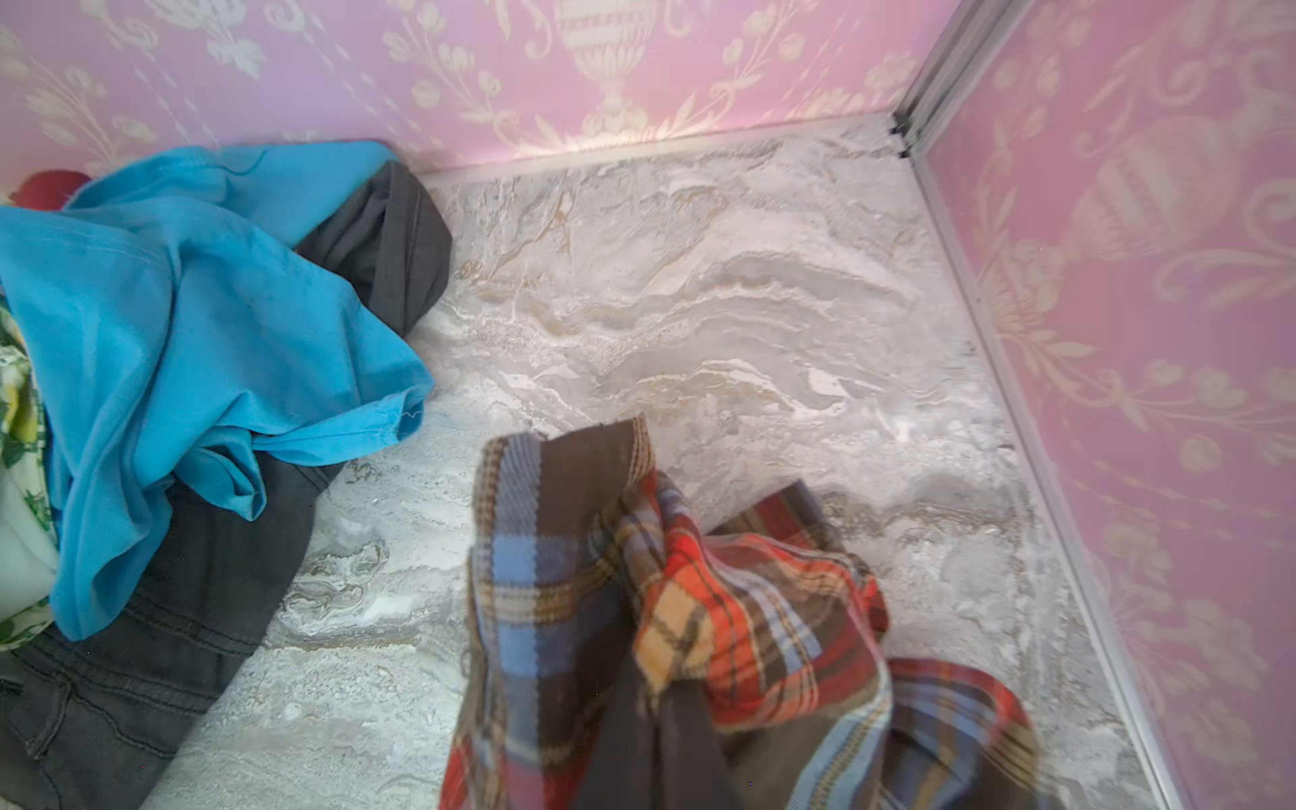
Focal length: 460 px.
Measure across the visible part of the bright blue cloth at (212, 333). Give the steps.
Actual span: about 24.9 cm
Endpoints: (180, 149), (246, 518)
Apparent span = sqrt((246 - 180)^2 + (518 - 149)^2) = 375 px
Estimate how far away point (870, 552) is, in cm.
34.5
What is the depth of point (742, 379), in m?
0.38
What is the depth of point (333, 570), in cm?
33.6
